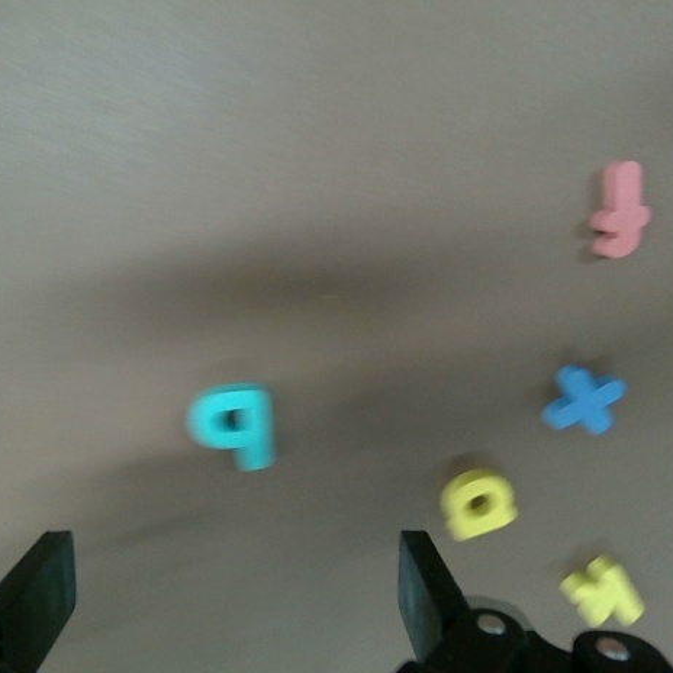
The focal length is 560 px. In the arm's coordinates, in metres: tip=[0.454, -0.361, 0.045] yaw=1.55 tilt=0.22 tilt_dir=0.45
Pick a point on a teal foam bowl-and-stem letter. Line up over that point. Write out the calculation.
Teal foam bowl-and-stem letter: at (234, 424)
Going straight down, the gripper lands at: (231, 460)
Error right in the picture ≈ 0.001 m
Error up in the picture ≈ 0.016 m
Picture right, in the arm's axes = (cos(yaw), sin(yaw)) = (cos(1.55), sin(1.55)) = (0.021, 1.000)
Picture up, in the arm's axes = (-sin(yaw), cos(yaw)) = (-1.000, 0.021)
Move = error right × picture right + error up × picture up = 0.001 × (0.021, 1.000) + 0.016 × (-1.000, 0.021) = (-0.016, 0.001) m
New position = tip + move = (0.454, -0.361) + (-0.016, 0.001) = (0.438, -0.360) m
Length of the move = √((-0.016)² + 0.001²) = 0.016 m
Lined up before the move (within 0.02 m)? 0.016 < 0.02, so yes
